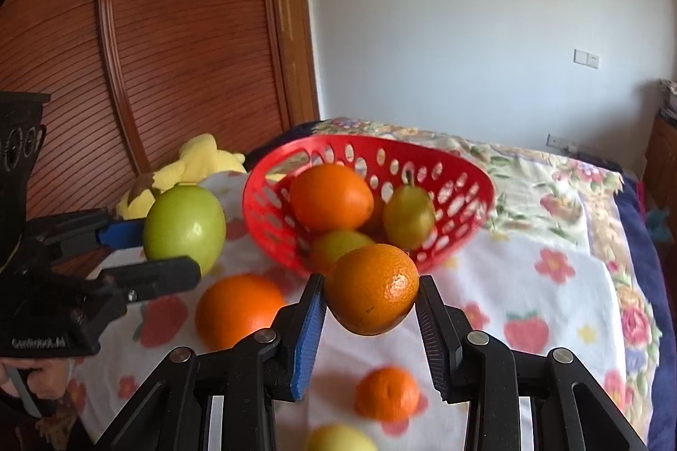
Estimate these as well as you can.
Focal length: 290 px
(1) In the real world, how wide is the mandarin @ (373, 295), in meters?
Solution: 0.036 meters
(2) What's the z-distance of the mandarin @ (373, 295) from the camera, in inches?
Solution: 3.9 inches
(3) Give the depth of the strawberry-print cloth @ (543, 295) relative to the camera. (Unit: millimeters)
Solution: 260 millimeters
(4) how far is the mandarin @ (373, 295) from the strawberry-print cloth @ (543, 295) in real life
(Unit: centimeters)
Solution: 25.3 centimeters
